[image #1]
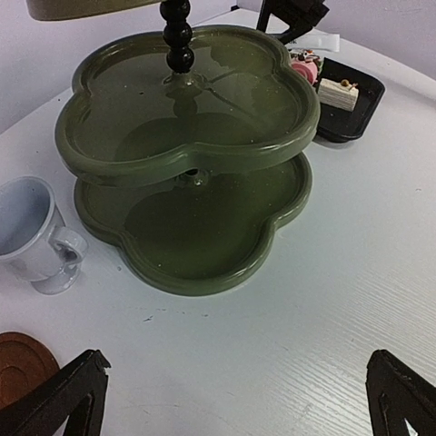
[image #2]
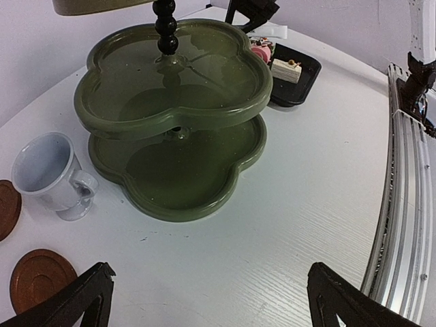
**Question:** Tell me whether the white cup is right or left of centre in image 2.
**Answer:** left

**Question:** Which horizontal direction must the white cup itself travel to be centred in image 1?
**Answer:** right

